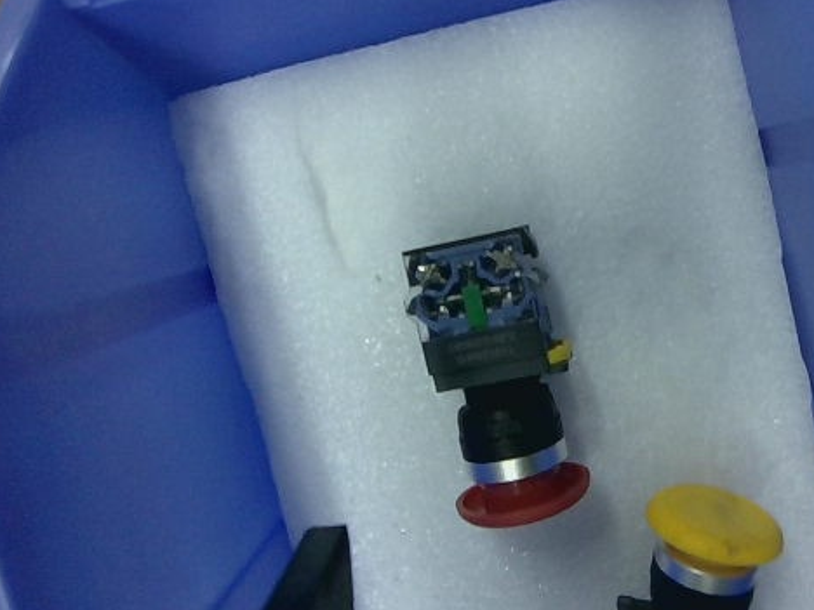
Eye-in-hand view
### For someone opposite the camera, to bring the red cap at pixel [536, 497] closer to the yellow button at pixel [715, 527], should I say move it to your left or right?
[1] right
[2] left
2

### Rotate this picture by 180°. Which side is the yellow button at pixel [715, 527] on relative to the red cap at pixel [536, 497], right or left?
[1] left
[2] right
1

